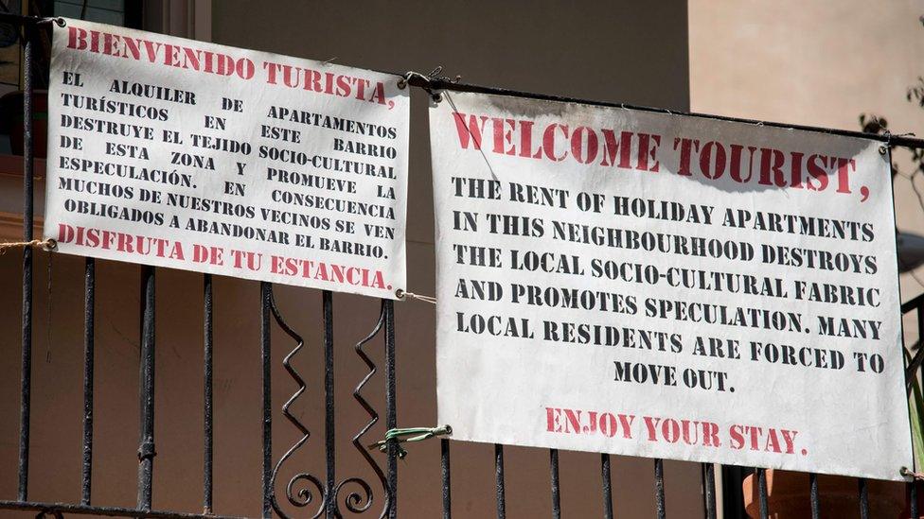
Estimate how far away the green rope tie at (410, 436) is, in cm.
521.9
